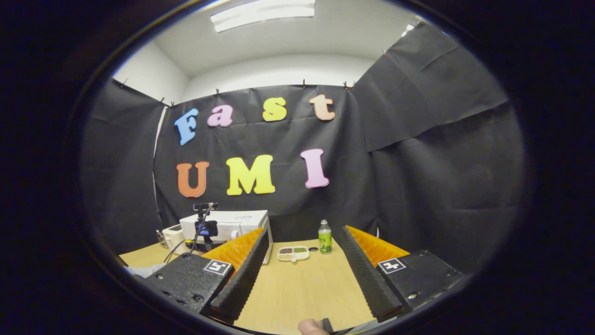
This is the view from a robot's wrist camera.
- the microwave near <232, 223> depth value: 0.569 metres
- viewer distance to the point at <419, 205>: 0.563 metres
- the tray near <293, 252> depth estimate: 0.674 metres
